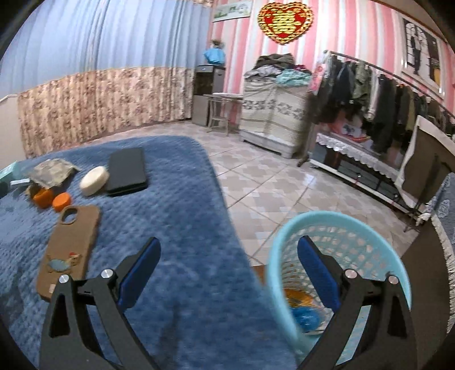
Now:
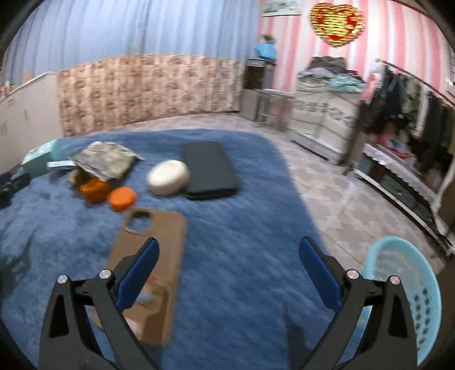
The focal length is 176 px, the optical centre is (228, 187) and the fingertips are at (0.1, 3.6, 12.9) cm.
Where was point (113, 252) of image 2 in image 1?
[51, 240]
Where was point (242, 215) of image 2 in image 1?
[145, 204]
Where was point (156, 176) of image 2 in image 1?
[85, 180]
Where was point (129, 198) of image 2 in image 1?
[66, 200]
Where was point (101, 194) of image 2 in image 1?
[47, 200]
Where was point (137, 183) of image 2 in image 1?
[74, 189]
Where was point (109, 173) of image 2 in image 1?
[52, 182]
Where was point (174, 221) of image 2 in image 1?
[92, 212]
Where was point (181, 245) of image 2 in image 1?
[94, 230]
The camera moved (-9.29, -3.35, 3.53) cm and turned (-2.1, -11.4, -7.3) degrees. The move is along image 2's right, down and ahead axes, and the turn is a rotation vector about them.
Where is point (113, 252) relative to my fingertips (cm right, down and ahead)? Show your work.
In image 1: (51, 240)
Lens distortion: significant, but it mostly cancels in the depth
With the camera's turn undone = (51, 240) rotated by (2.1, 11.4, 7.3) degrees = (107, 208)
Parallax in y = 208 − 252 = -44 px
Pixels from centre = 208 − 187 = 21 px
Depth = (focal length × move down − pixels from centre × move ahead) ÷ parallax = (176 × (-3.35) − 21 × 3.53) ÷ (-44) = (-589.6 − 74.13) ÷ (-44) = -663.73 ÷ (-44) = 15.1 cm
Right of the camera ≈ -12.6 cm
Down from the camera ≈ 7.1 cm
Offset = (right, down, depth) − fingertips = (-12.6, 7.1, 15.1) − (0.1, 3.6, 12.9) = (-12.7, 3.5, 2.2) cm
Between the fingers? no
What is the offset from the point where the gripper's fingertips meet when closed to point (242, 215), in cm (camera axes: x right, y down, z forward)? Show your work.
In image 1: (145, 204)
Lens distortion: too large to triangulate
Estimated depth ≈ 22.4 cm
Right of the camera ≈ 1.9 cm
Down from the camera ≈ 3.7 cm
Offset = (right, down, depth) − fingertips = (1.9, 3.7, 22.4) − (0.1, 3.6, 12.9) = (1.8, 0.1, 9.5) cm
Between the fingers? no
